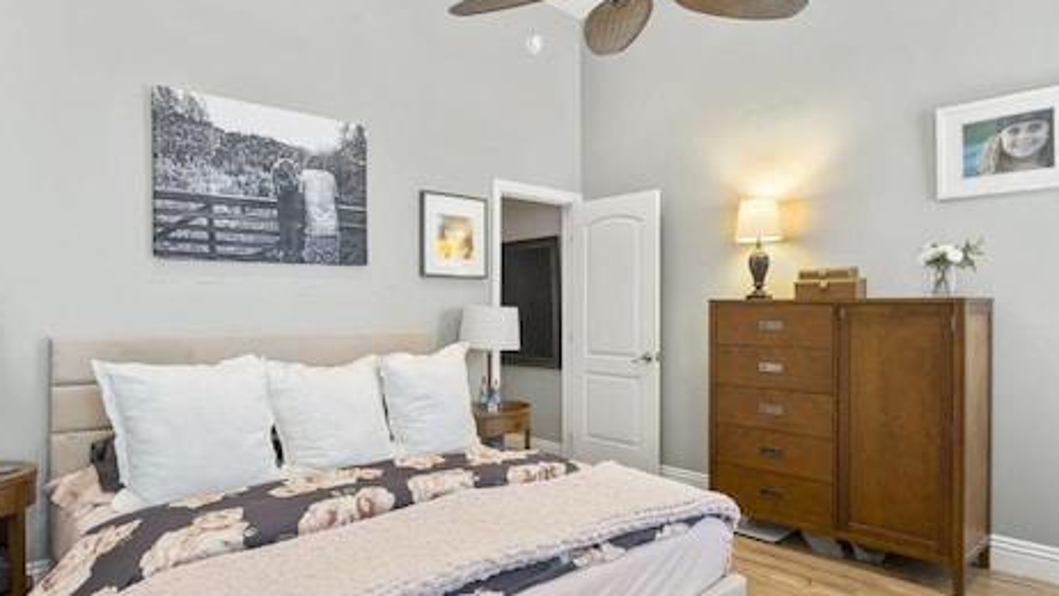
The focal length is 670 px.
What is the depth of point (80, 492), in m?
2.609
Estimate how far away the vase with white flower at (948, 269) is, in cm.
320.3
